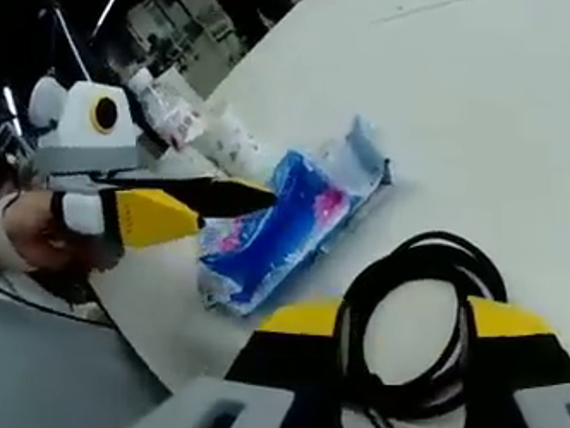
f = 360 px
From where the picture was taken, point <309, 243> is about 26.9cm away.
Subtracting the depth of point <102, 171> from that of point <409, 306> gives -4.1cm.
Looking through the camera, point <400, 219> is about 25.0cm away.
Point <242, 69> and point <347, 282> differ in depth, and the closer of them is point <347, 282>.
